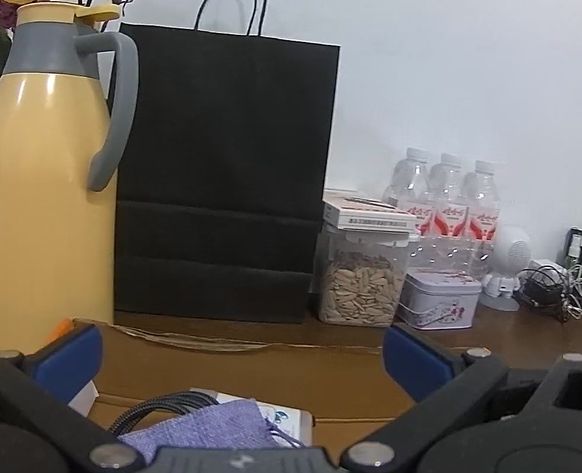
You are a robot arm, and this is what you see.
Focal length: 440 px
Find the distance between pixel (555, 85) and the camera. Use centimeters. about 67.5 cm
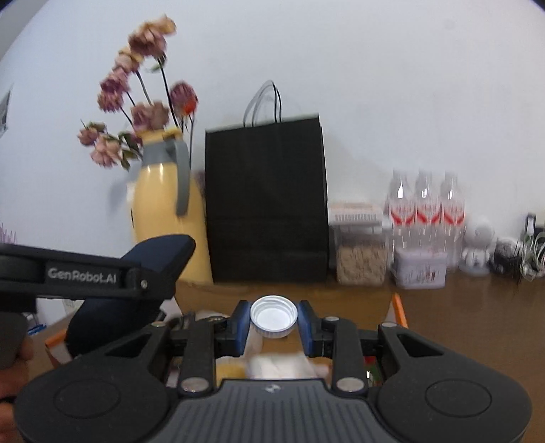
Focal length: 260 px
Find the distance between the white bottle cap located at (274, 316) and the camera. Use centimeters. about 11.9 cm
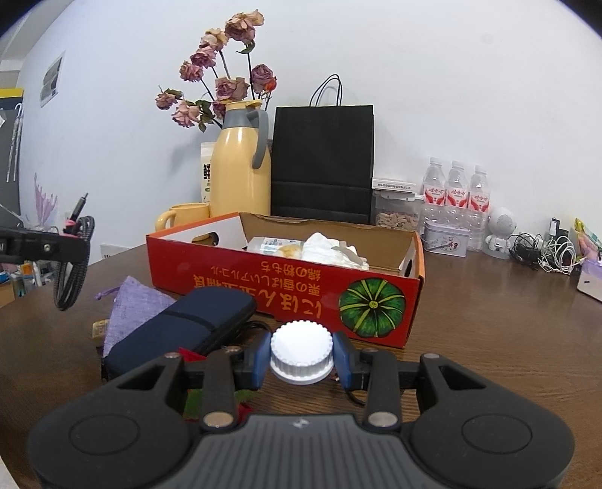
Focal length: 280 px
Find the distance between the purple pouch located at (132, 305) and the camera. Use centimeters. about 23.0 cm
